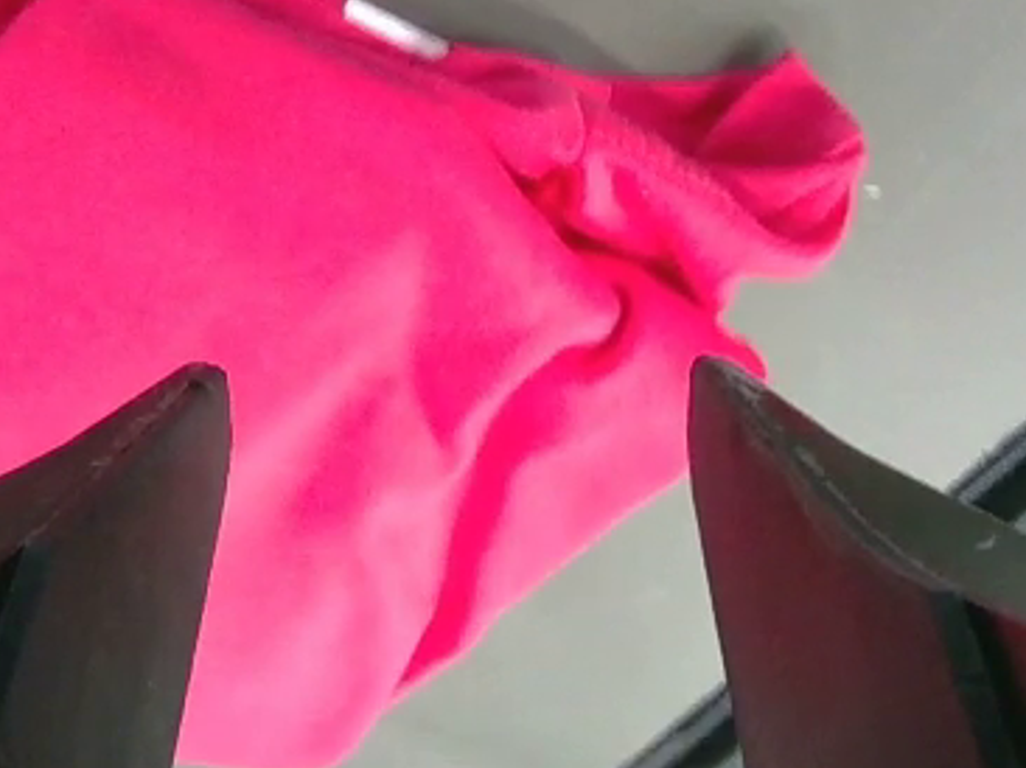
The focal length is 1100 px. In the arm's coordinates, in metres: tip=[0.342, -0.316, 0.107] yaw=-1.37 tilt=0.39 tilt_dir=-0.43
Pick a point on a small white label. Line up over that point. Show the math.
Small white label: pixel (391, 26)
Spot straight below the gripper: (390, 214)
Offset right in the picture ≈ 0.008 m
Offset up in the picture ≈ 0.019 m
Picture right, in the arm's axes = (cos(yaw), sin(yaw)) = (cos(-1.37), sin(-1.37)) = (0.199, -0.980)
Picture up, in the arm's axes = (-sin(yaw), cos(yaw)) = (0.980, 0.199)
Move = offset right * picture right + offset up * picture up = 0.008 * (0.199, -0.980) + 0.019 * (0.980, 0.199) = (0.020, -0.004) m
Target = tip + move = (0.342, -0.316) + (0.020, -0.004) = (0.362, -0.320) m
Distance to move = sqrt(0.020^2 + (-0.004)^2) = 0.02040 m
Lined up before moving (within 0.02 m)? 0.02040 >= 0.02, so no
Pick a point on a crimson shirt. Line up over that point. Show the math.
Crimson shirt: pixel (236, 217)
Spot straight below the gripper: (390, 214)
Offset right in the picture ≈ -0.026 m
Offset up in the picture ≈ 0.002 m
Picture right, in the arm's axes = (cos(yaw), sin(yaw)) = (cos(-1.37), sin(-1.37)) = (0.199, -0.980)
Picture up, in the arm's axes = (-sin(yaw), cos(yaw)) = (0.980, 0.199)
Move = offset right * picture right + offset up * picture up = -0.026 * (0.199, -0.980) + 0.002 * (0.980, 0.199) = (-0.003, 0.026) m
Target = tip + move = (0.342, -0.316) + (-0.003, 0.026) = (0.339, -0.290) m
Distance to move = sqrt((-0.003)^2 + 0.026^2) = 0.026 m
Lined up before moving (within 0.02 m)? 0.026 >= 0.02, so no
